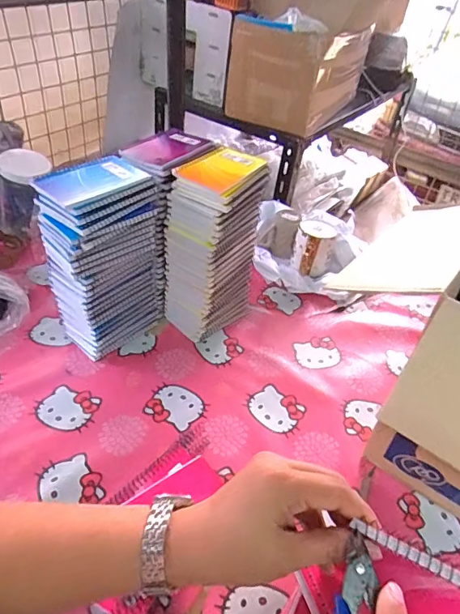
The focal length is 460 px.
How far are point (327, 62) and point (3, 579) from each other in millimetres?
1115

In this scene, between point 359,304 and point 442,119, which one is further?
point 442,119

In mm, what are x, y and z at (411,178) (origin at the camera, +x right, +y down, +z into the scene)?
(724, -511, 1835)

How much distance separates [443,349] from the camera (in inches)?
17.83

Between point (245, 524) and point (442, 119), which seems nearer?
point (245, 524)

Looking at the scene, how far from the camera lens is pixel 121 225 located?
2.031 ft

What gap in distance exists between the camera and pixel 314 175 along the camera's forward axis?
137.9 cm

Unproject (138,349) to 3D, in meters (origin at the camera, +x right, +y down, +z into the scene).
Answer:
(-0.151, 0.070, 0.759)

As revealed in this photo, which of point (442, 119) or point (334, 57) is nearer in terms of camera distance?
point (334, 57)

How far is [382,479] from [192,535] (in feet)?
1.368

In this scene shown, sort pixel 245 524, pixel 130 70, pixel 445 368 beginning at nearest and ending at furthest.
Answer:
1. pixel 245 524
2. pixel 445 368
3. pixel 130 70

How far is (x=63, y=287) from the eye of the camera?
2.220 ft

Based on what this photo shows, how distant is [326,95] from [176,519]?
1023 mm

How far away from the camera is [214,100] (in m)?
1.173

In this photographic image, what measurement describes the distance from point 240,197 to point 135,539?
1.584 ft

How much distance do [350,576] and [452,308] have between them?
28.2cm

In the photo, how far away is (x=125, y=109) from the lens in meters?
1.274

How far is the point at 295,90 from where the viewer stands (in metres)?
1.022

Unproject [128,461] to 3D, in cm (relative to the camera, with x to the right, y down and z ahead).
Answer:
(-13.3, 20.2, 60.3)

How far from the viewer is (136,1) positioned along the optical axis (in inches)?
43.58

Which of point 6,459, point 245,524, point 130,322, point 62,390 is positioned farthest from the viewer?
point 130,322

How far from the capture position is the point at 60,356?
73.4cm

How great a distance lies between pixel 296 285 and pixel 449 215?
1.012ft
